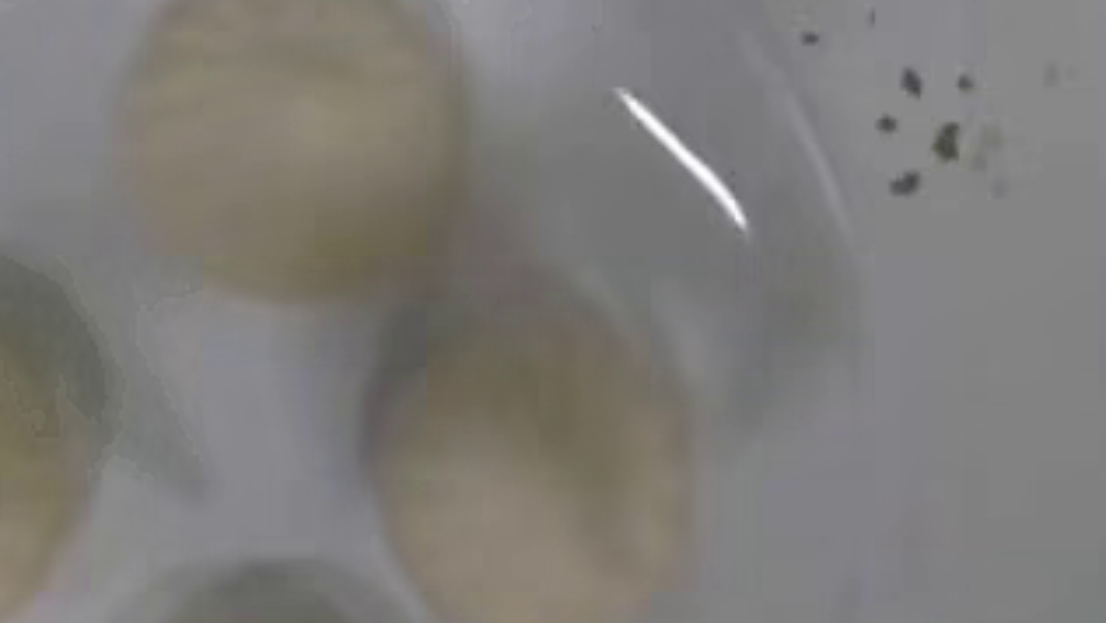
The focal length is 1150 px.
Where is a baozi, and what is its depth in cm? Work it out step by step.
Location: (516, 463)
Edges: (383, 510), (682, 424)
Span in pixels = √((682 − 383)² + (510 − 424)²) = 311 px
Actual span ≈ 8.5 cm
Distance from the camera = focal length × actual span / span in pixels = 1150 × 8.5 / 311 = 31.4 cm
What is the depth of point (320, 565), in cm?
29.6
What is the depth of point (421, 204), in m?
0.30
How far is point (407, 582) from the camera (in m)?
0.30
